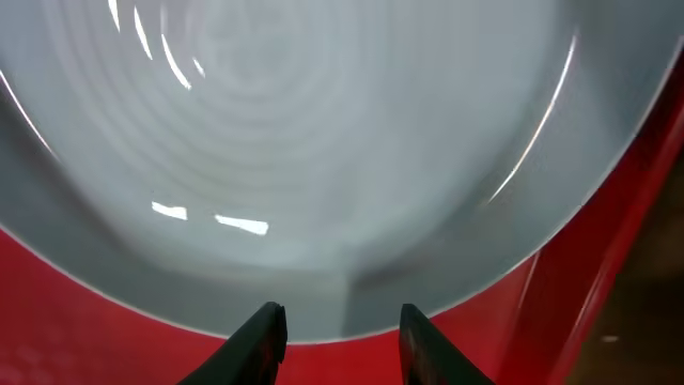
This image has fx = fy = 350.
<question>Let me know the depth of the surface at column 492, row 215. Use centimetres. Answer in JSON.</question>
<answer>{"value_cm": 11.0}</answer>
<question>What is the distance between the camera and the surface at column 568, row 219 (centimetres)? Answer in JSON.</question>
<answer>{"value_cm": 10.1}</answer>
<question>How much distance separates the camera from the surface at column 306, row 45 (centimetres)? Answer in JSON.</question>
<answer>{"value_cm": 9.4}</answer>
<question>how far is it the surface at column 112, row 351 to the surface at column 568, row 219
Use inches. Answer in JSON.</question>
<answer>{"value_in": 7.7}</answer>
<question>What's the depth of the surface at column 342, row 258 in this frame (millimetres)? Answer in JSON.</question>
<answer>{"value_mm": 123}</answer>
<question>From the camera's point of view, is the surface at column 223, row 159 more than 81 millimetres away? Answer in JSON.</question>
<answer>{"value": true}</answer>
